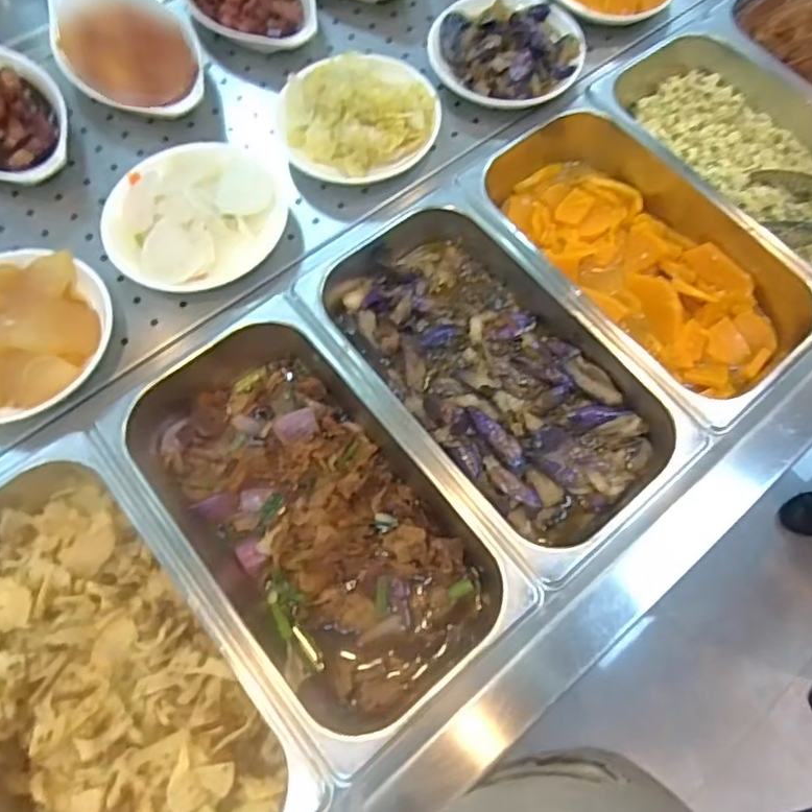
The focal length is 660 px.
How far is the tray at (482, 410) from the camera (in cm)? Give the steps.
Edge pixels: (373, 235), (630, 519)
Actual size ≈ 31.9 cm
Size in pixels = √((630 - 373)² + (519 - 235)²) = 383 px
Depth = focal length · actual size / size in pixels = 660 · 31.9 / 383 = 55.0 cm
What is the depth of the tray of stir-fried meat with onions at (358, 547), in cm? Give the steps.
Edge pixels: (164, 374), (441, 687)
Actual size ≈ 31.8 cm
Size in pixels = √((441 - 164)² + (687 - 374)²) = 418 px
Depth = focal length · actual size / size in pixels = 660 · 31.8 / 418 = 50.2 cm
